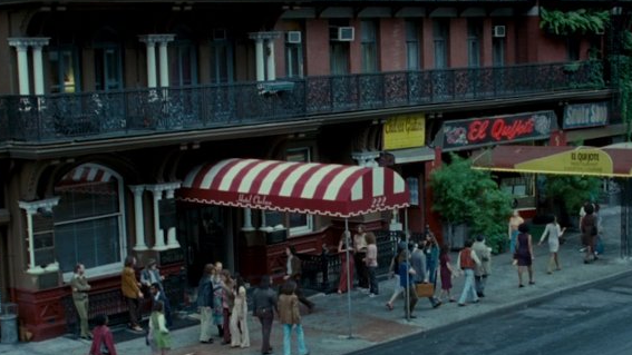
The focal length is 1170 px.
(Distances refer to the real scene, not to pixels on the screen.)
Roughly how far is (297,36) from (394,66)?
14.8 ft

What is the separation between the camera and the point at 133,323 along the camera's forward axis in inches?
1048

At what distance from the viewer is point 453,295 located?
99.1 ft

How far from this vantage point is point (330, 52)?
34.3 m

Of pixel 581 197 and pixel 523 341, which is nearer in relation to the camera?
pixel 523 341

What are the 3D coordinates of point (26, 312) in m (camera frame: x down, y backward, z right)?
(2.97, -25.75, -6.39)

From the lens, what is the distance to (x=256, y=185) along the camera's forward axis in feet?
90.4

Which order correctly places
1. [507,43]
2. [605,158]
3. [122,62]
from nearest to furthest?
[122,62] < [605,158] < [507,43]

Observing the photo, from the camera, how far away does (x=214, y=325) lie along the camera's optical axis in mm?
27148

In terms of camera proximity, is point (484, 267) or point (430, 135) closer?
point (484, 267)

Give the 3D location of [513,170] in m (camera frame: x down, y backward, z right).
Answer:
(-0.20, -35.07, 5.92)

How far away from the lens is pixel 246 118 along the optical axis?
1138 inches

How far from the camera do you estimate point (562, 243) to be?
124ft

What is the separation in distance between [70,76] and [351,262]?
881 cm

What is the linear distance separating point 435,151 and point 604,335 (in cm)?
1233

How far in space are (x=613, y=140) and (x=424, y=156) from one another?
12.4 m

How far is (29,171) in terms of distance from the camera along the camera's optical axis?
2524 centimetres

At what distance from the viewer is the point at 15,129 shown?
82.0 ft

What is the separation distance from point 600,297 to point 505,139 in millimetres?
10457

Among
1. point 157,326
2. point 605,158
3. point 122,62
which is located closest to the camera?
point 157,326

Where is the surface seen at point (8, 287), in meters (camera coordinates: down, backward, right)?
(2.46, -26.00, -6.85)

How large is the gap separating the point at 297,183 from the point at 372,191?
1841 mm

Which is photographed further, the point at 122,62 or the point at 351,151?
the point at 351,151
